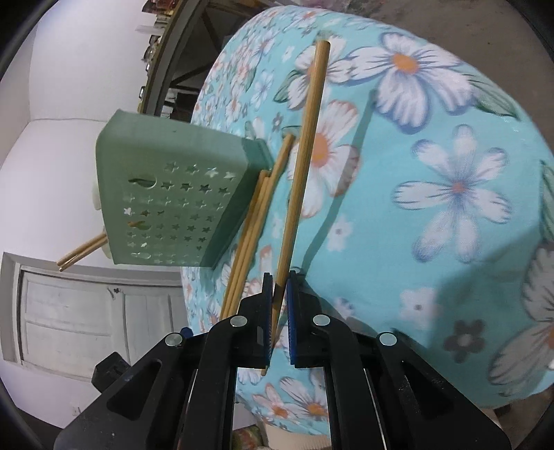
- Can you tell how far the single chopstick at (305, 159) is from the camera?
A) 0.18 m
B) 0.09 m
- B)
- Can you tell how far the spot at (430, 138) is from the camera?
A) 0.02 m
B) 0.03 m
C) 0.04 m
D) 0.06 m
- D)
- Can you tell how far the loose chopsticks at (253, 235) is from the camera?
A) 0.32 m
B) 0.16 m
- B)
- Can you tell how far the holder at (166, 197) is from the camera?
A) 0.07 m
B) 0.03 m
C) 0.14 m
- C)
- Can you tell how far the spot at (176, 96) is from the camera?
A) 1.04 m
B) 1.48 m
C) 0.51 m
D) 0.73 m
- B)
- Can you tell how far the spot at (158, 152) is from the camera?
A) 0.40 m
B) 0.11 m
C) 0.17 m
D) 0.26 m
- B)
- Tell me how far into the scene the spot at (287, 284) sits, measured from the camera.
A) 0.11 m
B) 0.45 m
C) 0.28 m
D) 0.17 m
- A)
